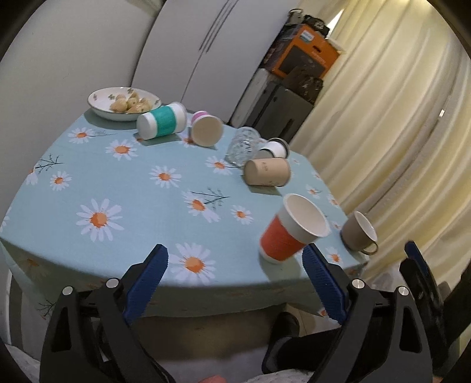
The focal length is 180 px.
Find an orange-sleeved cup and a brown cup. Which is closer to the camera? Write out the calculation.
Orange-sleeved cup: pixel (288, 238), depth ≈ 21.9 cm
Brown cup: pixel (265, 172), depth ≈ 35.4 cm
Depths: 21.9 < 35.4
Answer: orange-sleeved cup
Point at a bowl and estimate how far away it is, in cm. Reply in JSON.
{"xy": [100, 100], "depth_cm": 32.4}
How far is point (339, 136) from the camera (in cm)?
105.9
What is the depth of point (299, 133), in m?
1.290
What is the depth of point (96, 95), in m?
0.310
